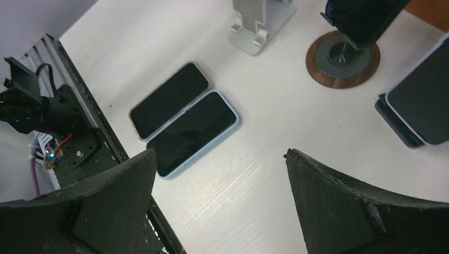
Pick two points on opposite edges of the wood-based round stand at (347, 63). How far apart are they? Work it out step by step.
Physical size ≈ 9.2 cm
Edges: (308, 50), (374, 73)
Size in the image = √((374 - 308)² + (73 - 50)²) = 70 px
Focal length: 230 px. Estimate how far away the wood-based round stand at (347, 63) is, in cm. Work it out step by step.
Depth = focal length × physical size / size in the image = 230 × 9.2 / 70 = 30.2 cm
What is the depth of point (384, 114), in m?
0.276
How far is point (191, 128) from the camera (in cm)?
35.1
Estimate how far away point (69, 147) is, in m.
0.421
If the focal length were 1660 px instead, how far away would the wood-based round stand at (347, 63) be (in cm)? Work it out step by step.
Depth = focal length × physical size / size in the image = 1660 × 9.2 / 70 = 218.2 cm
